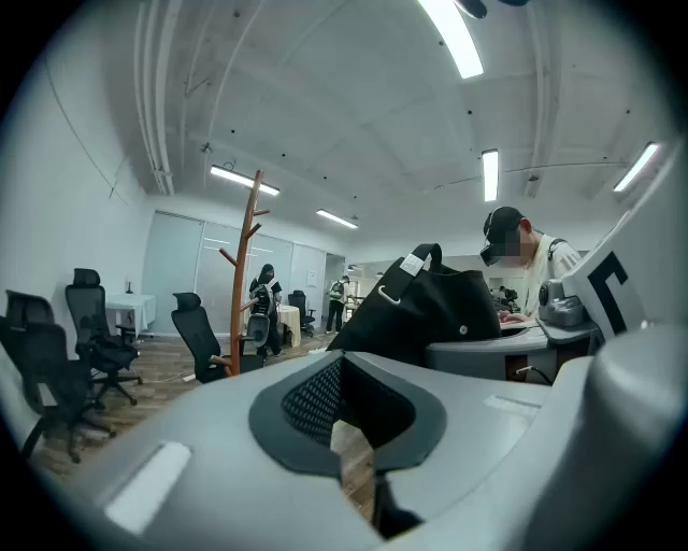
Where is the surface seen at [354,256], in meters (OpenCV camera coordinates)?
(0.356, -0.587, 5.652)

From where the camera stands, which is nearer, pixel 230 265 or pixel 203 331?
pixel 203 331

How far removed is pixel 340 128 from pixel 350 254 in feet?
13.017

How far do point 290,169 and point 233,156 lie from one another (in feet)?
3.950

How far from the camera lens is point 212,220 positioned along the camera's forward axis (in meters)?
2.819

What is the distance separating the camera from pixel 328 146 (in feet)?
8.516

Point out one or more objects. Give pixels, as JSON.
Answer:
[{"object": "cap", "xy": [502, 223]}]

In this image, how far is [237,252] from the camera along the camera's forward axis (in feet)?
10.561

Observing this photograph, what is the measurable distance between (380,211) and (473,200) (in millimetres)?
2694

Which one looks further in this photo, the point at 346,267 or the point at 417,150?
the point at 346,267

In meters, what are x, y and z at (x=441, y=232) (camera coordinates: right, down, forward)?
(2.673, -1.111, 4.005)

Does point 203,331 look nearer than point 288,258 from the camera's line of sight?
Yes

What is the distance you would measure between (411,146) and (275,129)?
95.91 inches

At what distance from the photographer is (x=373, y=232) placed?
5275 mm

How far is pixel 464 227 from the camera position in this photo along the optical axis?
3619mm

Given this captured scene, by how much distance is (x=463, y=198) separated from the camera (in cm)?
342.4

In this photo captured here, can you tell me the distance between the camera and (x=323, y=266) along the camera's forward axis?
5.068 m

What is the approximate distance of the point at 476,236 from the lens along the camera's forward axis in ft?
11.271
